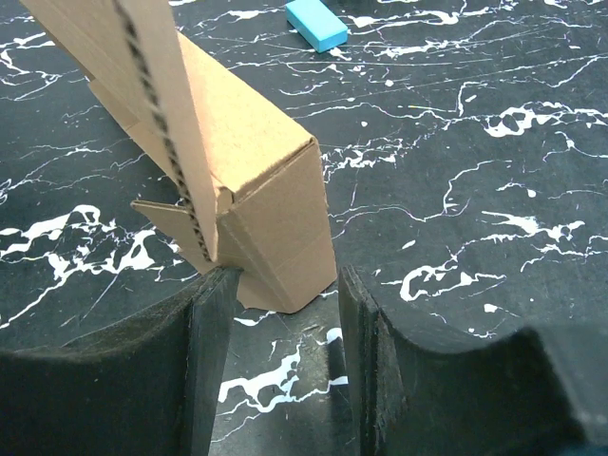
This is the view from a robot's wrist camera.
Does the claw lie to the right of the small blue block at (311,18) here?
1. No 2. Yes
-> 1
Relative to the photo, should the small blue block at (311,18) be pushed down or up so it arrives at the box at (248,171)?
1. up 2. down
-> 2
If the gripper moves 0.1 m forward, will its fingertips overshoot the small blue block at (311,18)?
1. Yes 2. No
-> 2
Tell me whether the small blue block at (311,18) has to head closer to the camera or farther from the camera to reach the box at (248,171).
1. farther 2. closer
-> 2
